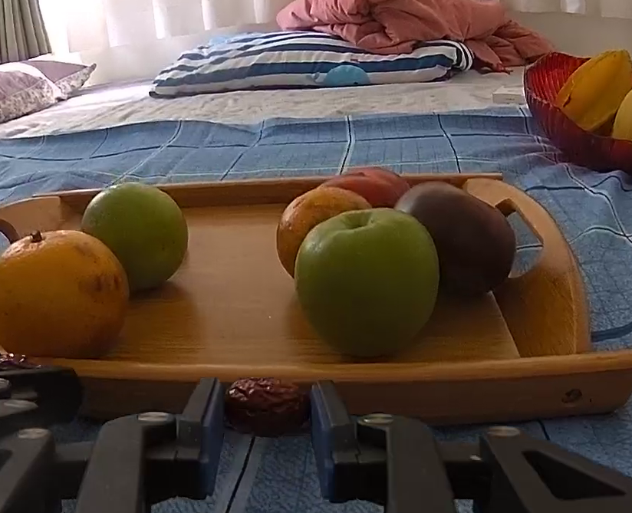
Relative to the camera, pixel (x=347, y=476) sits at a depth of 9.0 cm.
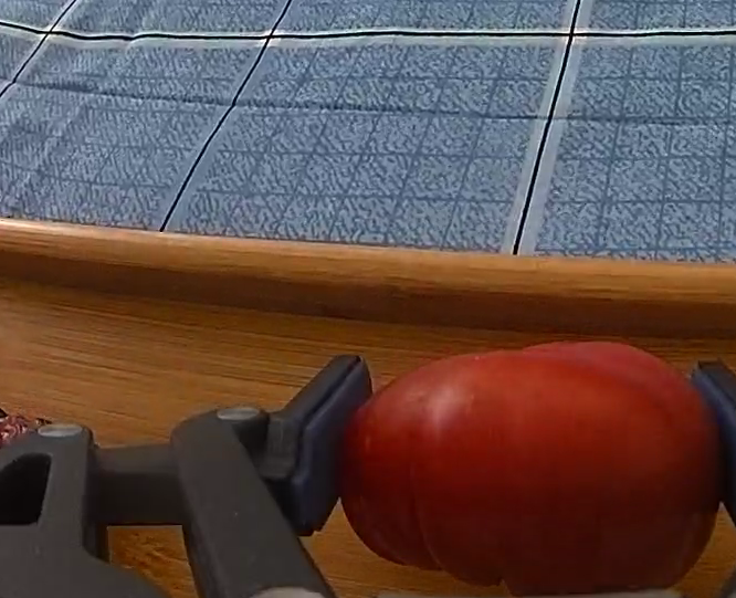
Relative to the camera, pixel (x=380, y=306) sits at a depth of 19.9 cm.
